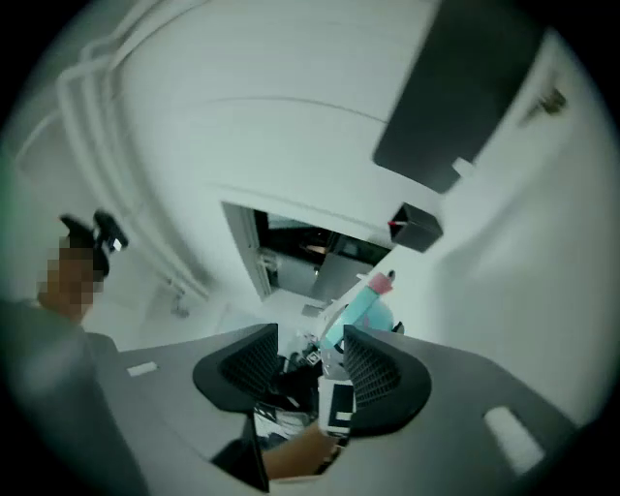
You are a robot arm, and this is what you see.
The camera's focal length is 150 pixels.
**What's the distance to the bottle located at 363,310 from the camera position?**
0.18m

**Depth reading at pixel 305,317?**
2.32m

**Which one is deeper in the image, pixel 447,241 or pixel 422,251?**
pixel 422,251

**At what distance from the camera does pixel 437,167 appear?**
0.25m

